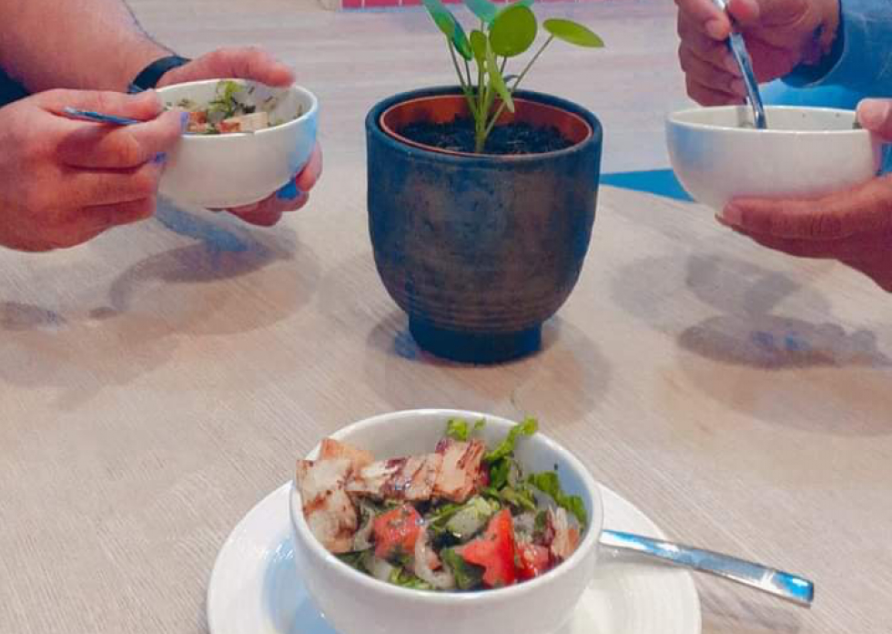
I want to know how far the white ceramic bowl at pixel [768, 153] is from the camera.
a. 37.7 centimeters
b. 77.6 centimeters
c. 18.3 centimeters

b

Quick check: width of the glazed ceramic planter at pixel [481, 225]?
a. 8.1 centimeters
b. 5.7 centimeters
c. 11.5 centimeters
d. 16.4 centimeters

c

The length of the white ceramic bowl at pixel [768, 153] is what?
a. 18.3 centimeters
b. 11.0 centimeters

b

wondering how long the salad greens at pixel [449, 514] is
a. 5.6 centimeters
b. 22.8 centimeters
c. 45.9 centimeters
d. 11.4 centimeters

d

